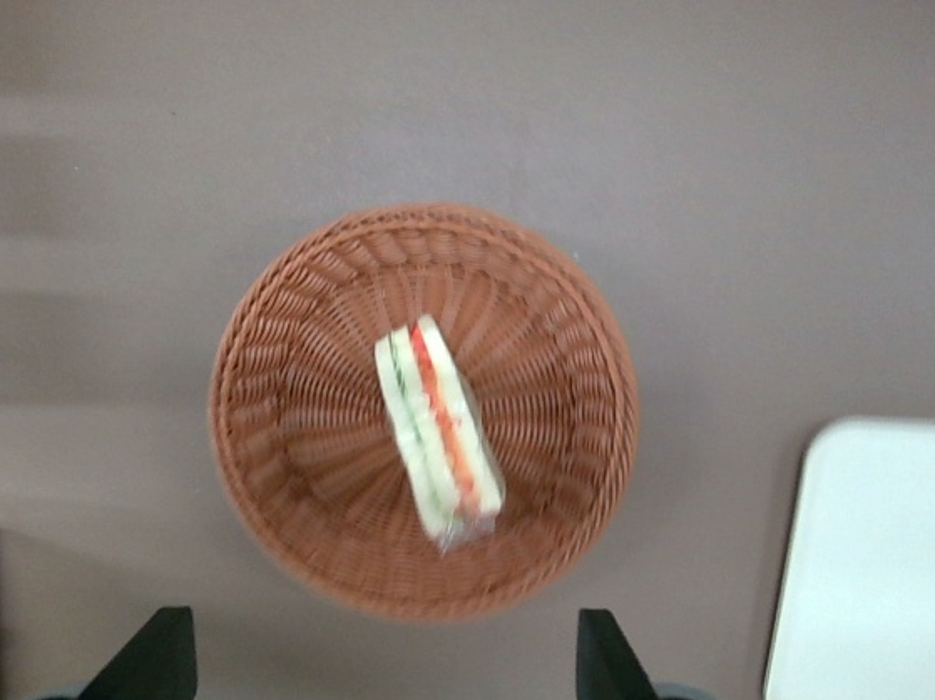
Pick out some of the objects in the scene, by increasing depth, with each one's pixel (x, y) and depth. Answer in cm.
1. wrapped sandwich: [457, 485]; 38.6 cm
2. brown wicker basket: [306, 456]; 49.6 cm

